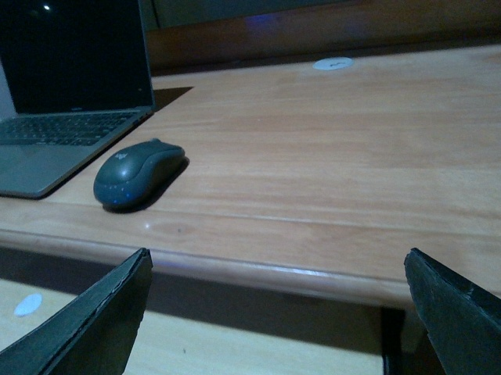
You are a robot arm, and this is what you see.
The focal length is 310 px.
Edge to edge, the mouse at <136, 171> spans 5 cm.
